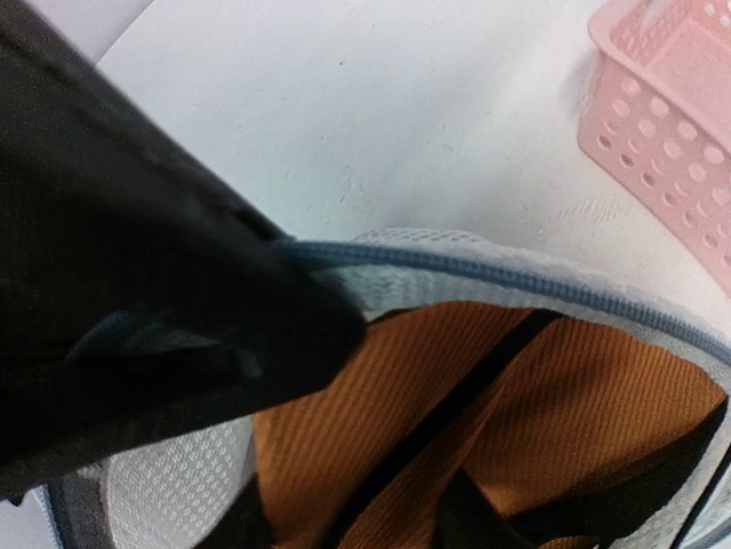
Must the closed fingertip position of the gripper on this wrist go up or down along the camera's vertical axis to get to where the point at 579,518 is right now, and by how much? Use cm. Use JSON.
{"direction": "down", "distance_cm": 1.8}

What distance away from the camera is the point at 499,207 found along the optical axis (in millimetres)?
193

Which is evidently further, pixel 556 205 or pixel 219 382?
pixel 556 205

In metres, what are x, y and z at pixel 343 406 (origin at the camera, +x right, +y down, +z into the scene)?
(-0.002, 0.022, 0.062)

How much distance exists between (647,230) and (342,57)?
223mm

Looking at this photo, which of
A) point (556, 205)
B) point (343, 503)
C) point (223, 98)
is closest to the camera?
point (343, 503)

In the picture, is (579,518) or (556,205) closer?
(579,518)

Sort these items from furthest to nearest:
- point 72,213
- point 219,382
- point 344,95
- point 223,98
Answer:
1. point 223,98
2. point 344,95
3. point 219,382
4. point 72,213

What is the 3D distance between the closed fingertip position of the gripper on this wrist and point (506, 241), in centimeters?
13.8

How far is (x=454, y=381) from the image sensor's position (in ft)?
0.234

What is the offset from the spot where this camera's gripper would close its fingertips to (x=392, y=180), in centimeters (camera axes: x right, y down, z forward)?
(1.9, -10.4, 11.9)

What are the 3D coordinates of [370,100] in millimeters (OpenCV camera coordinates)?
(8, -110, 231)

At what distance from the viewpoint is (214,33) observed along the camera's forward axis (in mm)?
301

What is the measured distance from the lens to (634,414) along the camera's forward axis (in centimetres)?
7.4

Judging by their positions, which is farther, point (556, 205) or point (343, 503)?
point (556, 205)

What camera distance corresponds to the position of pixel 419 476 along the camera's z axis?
7.3 centimetres

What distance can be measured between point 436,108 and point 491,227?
3.23 inches

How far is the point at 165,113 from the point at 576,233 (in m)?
0.317

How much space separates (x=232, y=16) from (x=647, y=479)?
42.2 centimetres

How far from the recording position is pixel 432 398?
7.0cm

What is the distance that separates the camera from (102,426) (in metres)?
0.037

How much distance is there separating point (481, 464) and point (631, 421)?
0.039 m

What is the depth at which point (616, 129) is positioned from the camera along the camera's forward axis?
0.148 metres

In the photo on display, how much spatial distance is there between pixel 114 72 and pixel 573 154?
44.8 centimetres

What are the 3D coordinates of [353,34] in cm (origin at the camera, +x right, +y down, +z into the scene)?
(-0.3, -17.6, 25.1)

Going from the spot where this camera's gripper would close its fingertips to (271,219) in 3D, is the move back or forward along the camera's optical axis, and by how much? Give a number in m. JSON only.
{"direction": "forward", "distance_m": 0.133}

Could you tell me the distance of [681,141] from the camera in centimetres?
11.4
